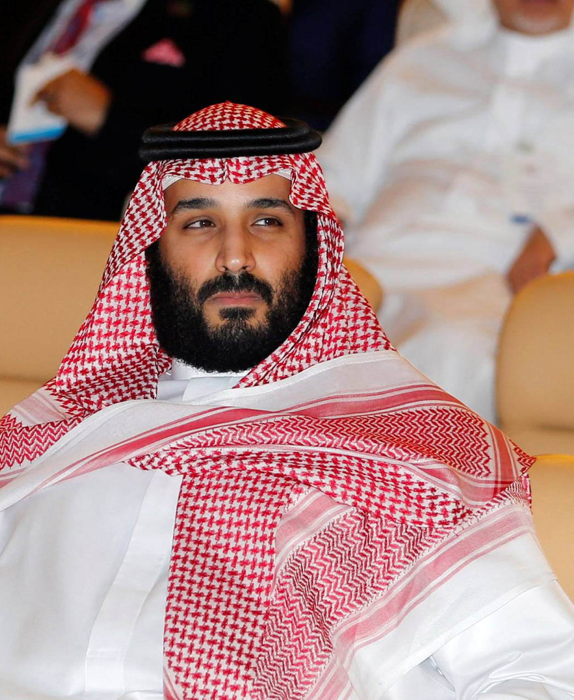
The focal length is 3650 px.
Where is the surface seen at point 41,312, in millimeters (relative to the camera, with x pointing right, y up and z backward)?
(-397, 60, -5907)

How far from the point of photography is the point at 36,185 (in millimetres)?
8093

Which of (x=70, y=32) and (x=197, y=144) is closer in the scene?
(x=197, y=144)

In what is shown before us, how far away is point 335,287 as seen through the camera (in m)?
4.89

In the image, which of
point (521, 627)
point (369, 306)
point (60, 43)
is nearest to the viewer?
point (521, 627)

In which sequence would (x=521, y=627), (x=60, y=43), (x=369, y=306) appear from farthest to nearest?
(x=60, y=43), (x=369, y=306), (x=521, y=627)

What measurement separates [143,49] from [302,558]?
405cm

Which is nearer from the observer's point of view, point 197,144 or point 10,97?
point 197,144

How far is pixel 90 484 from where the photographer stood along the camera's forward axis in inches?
179

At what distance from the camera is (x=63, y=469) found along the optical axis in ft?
14.7

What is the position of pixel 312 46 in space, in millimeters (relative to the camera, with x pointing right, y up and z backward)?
(65, 783, -9424)

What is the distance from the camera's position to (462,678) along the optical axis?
4.13 m

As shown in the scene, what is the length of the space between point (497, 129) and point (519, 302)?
2.81m

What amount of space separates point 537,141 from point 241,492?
3957 millimetres

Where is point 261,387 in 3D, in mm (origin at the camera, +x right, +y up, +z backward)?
(-32, -47, -4598)

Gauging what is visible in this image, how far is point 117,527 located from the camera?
176 inches

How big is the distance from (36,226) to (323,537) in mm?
1918

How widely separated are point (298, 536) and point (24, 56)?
4468 mm

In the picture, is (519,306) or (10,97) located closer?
(519,306)

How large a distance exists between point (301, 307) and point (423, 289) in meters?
2.84

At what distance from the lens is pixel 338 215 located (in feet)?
26.4

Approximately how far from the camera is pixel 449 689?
168 inches

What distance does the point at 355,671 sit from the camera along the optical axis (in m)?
4.12
